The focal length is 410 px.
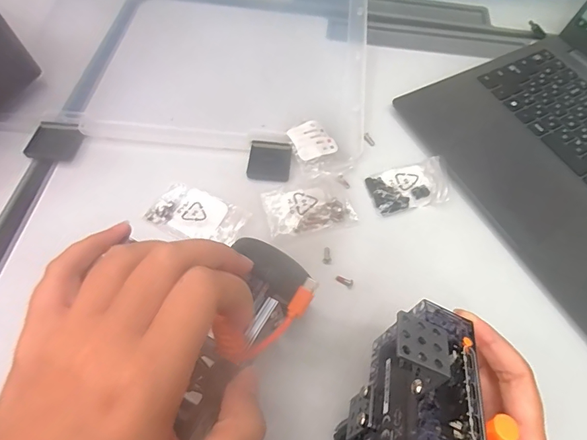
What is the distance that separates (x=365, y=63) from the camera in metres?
0.432

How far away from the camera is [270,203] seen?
1.126 feet

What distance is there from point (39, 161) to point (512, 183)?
419 millimetres

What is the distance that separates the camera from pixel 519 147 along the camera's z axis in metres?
0.381

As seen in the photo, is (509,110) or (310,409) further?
(509,110)

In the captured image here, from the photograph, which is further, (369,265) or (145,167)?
(145,167)

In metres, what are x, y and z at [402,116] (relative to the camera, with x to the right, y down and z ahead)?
(0.109, -0.103, 0.404)

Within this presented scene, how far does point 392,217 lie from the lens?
0.352 metres

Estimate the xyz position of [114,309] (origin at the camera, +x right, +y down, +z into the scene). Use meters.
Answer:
(-0.070, 0.035, 0.167)

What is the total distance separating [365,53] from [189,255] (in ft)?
1.122

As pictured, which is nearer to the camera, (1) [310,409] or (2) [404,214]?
(1) [310,409]

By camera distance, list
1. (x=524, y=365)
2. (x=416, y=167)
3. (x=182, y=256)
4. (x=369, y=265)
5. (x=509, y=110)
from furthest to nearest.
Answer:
(x=509, y=110)
(x=416, y=167)
(x=369, y=265)
(x=524, y=365)
(x=182, y=256)

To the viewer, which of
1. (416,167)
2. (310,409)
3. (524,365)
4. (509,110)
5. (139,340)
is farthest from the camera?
(509,110)

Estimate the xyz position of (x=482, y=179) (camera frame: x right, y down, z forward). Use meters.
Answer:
(0.173, -0.037, 0.366)

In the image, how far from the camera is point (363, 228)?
0.348m

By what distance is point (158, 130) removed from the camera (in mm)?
390

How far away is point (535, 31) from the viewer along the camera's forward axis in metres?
0.470

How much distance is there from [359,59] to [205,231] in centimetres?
24.8

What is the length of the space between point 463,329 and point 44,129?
0.382 metres

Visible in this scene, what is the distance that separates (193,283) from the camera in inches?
6.59

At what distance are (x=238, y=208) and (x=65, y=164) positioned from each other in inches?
6.42

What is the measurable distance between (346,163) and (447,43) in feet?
0.706

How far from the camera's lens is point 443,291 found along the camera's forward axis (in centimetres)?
31.5
